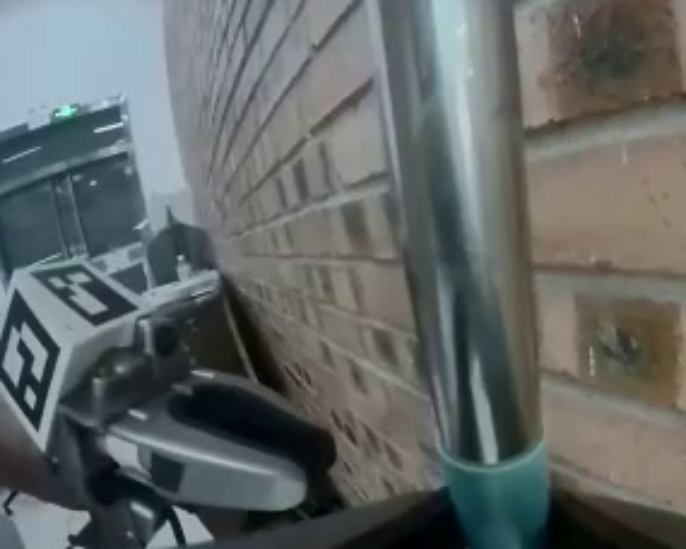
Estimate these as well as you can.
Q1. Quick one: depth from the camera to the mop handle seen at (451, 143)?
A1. ~5.3 cm

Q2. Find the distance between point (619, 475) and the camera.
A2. ~13.0 cm

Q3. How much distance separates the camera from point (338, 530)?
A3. ~6.8 cm

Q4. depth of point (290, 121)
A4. ~42.7 cm

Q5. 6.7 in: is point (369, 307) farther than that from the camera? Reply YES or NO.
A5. YES

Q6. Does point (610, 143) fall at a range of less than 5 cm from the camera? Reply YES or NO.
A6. NO

